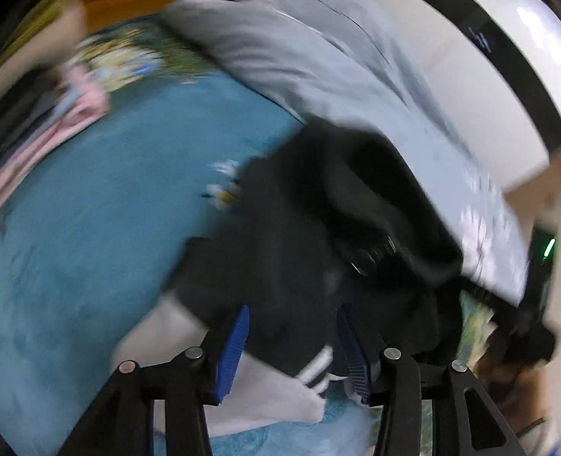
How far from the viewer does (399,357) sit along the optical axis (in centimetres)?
6.6

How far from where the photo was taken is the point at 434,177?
16.89 inches

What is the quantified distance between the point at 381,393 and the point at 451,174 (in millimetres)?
627

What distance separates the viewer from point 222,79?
366 mm

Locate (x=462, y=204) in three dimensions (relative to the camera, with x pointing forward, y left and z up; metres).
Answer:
(0.451, -0.449, 0.068)

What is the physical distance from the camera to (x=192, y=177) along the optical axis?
0.261 meters

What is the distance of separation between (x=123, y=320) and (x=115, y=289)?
0.099 feet

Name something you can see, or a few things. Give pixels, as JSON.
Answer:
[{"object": "dark fleece jacket", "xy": [297, 253]}]

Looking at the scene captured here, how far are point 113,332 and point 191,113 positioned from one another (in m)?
0.305

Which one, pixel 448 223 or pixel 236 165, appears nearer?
pixel 236 165

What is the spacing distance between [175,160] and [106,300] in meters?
0.180

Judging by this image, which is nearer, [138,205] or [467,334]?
[138,205]

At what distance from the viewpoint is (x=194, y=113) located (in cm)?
30.6

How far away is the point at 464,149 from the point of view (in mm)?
733

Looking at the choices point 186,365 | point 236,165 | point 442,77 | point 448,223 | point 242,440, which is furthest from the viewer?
point 442,77

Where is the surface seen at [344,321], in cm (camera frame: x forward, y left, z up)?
(9.8, -2.9, -4.2)

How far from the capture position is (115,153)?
0.767 ft

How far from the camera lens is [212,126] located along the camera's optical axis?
0.308 meters
